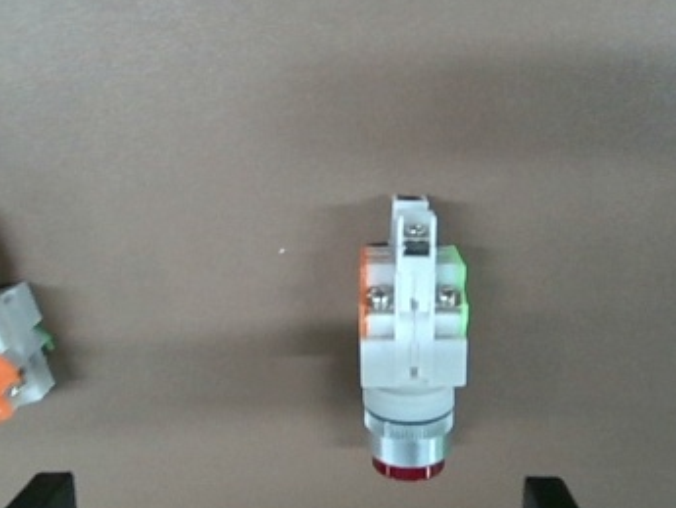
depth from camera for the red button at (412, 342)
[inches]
Roughly 8.5 inches

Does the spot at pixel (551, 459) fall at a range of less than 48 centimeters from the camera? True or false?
True

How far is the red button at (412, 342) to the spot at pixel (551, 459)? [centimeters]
Roughly 8.5 centimeters

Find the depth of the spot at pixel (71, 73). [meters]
Roughly 0.231 meters

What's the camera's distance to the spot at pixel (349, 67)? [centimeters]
Roughly 23.0 centimeters

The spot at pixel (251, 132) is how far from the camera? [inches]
Roughly 9.3 inches

